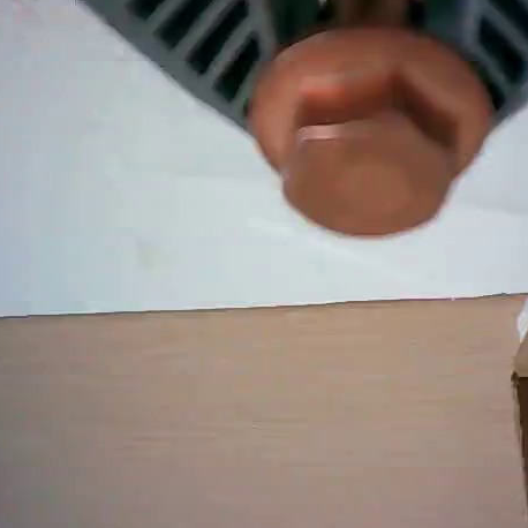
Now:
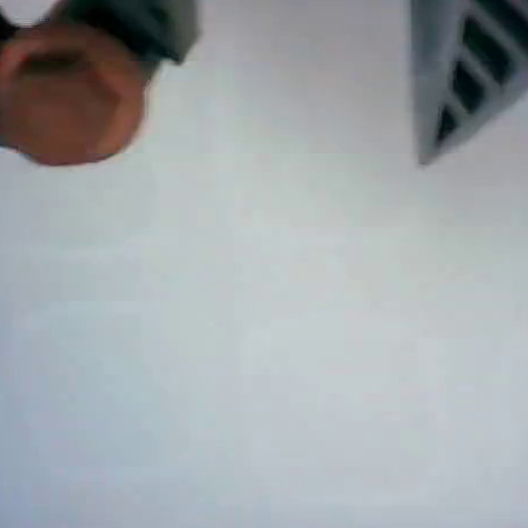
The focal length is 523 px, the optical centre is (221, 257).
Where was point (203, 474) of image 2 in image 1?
out of view
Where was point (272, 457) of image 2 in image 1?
out of view
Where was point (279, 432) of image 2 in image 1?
out of view
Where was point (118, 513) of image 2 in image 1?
out of view
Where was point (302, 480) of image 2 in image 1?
out of view
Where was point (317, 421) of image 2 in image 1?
out of view
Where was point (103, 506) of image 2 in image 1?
out of view
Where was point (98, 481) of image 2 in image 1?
out of view
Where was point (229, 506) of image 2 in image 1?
out of view
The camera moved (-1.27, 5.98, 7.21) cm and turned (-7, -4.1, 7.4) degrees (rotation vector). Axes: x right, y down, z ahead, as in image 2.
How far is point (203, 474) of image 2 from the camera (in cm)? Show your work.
In image 1: out of view, so can't triangulate
Depth by eye ~ 23.0 cm
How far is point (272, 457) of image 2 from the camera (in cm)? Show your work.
In image 1: out of view, so can't triangulate
Depth by eye ~ 24.1 cm
